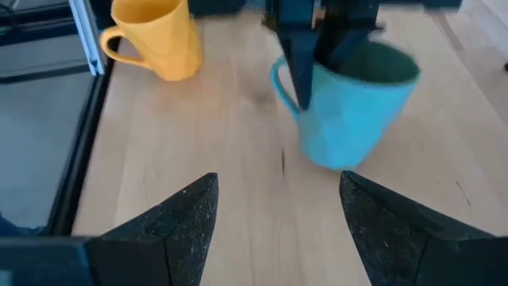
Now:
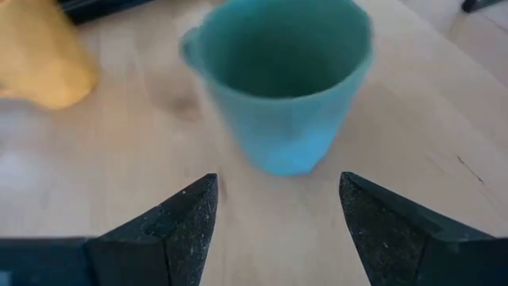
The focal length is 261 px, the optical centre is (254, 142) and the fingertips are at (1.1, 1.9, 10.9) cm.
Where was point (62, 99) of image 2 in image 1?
[176, 76]
